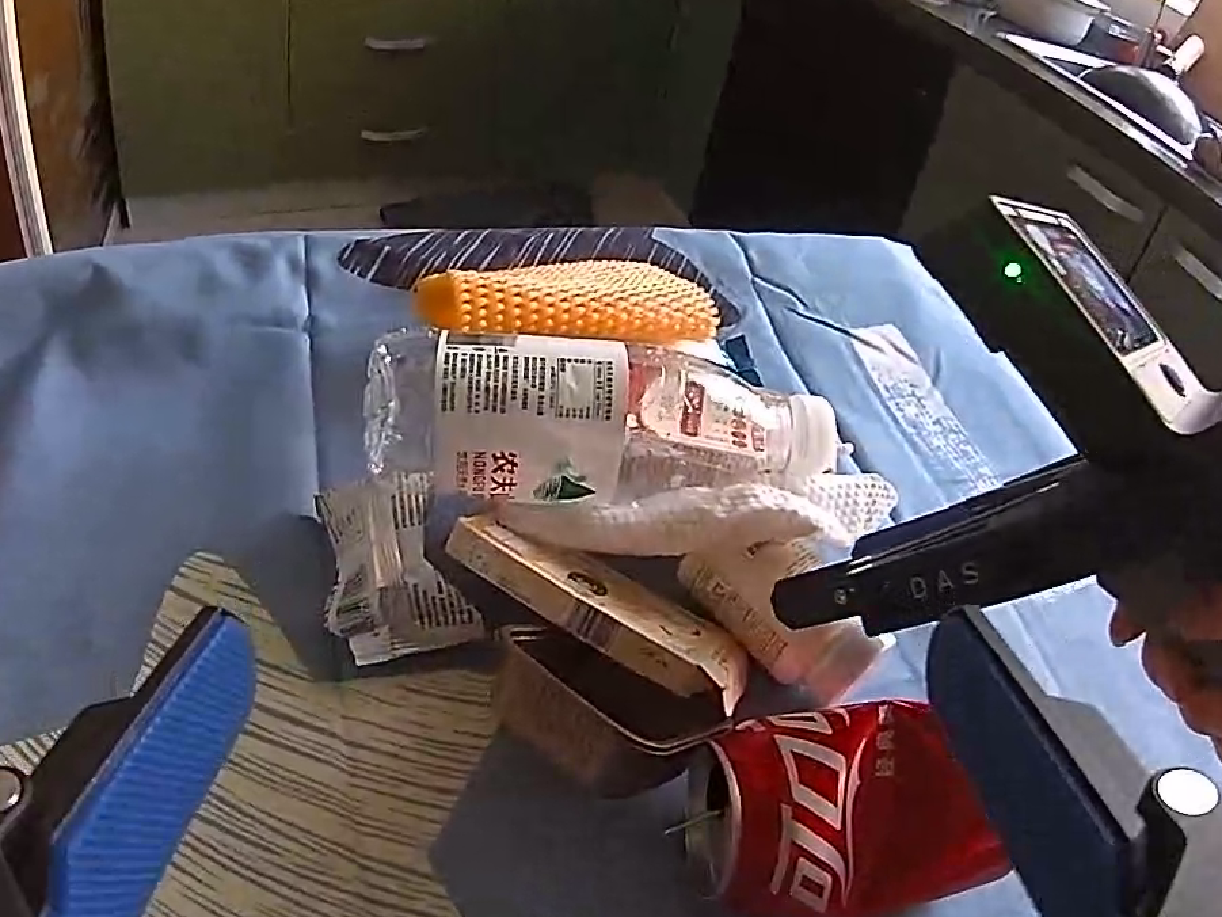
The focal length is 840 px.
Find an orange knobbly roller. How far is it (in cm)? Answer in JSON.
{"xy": [638, 303], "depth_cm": 40.3}
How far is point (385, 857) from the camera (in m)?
0.237
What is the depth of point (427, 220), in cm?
186.3
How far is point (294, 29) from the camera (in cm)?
154.5
